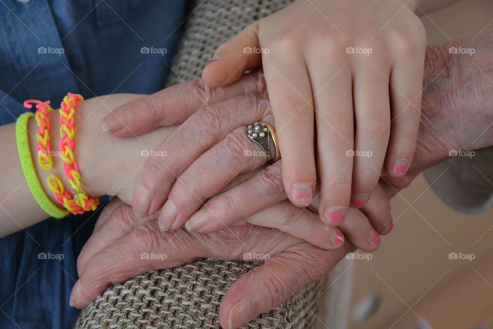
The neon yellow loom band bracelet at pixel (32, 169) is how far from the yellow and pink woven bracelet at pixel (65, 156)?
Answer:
0.016 m
